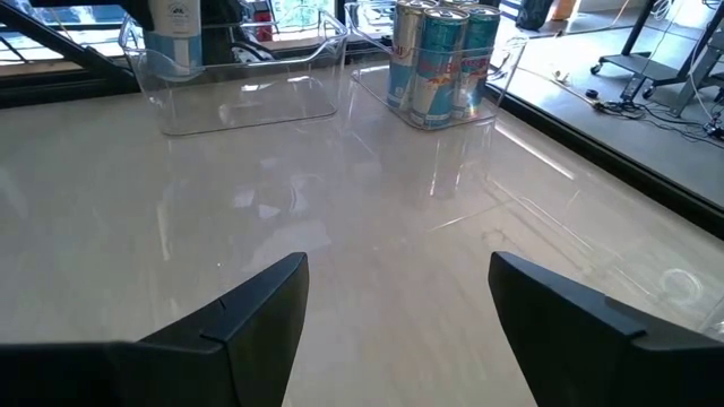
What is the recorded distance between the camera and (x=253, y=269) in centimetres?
30.0

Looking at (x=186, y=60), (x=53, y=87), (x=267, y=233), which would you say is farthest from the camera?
(x=53, y=87)

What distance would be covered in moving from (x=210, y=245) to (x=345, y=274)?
0.120m

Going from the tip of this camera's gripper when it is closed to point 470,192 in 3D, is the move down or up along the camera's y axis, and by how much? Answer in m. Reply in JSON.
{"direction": "up", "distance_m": 0.031}

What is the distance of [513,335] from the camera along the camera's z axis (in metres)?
0.092

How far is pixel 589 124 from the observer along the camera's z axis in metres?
2.629

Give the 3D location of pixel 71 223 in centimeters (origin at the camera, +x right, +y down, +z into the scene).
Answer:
(-26.7, 1.7, 32.7)

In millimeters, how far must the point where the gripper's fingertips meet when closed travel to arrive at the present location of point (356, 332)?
169

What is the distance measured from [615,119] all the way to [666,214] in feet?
9.372

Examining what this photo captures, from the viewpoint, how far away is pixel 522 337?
0.289 feet

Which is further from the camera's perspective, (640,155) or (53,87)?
(640,155)

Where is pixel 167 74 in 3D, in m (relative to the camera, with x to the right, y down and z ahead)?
(-0.221, -0.144, 0.402)

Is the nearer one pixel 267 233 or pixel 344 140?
pixel 267 233

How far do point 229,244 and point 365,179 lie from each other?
0.159 m

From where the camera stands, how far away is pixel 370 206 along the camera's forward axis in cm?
36.9

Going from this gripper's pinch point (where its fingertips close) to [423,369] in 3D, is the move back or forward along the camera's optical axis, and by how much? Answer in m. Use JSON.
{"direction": "forward", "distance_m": 0.134}

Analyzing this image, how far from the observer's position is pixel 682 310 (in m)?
0.291

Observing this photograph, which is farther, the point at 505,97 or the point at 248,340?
the point at 505,97

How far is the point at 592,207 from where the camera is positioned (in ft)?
1.270

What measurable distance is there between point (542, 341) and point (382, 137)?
0.414 meters

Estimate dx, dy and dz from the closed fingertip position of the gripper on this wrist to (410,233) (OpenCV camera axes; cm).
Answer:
(2.8, 0.8, 23.2)

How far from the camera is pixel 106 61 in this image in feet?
1.640

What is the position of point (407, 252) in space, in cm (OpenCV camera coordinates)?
(3.5, 4.2, 32.4)

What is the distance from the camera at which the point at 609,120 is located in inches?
105.96

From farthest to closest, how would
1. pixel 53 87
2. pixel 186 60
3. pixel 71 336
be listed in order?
pixel 53 87, pixel 186 60, pixel 71 336

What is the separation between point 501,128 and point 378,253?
0.304 meters
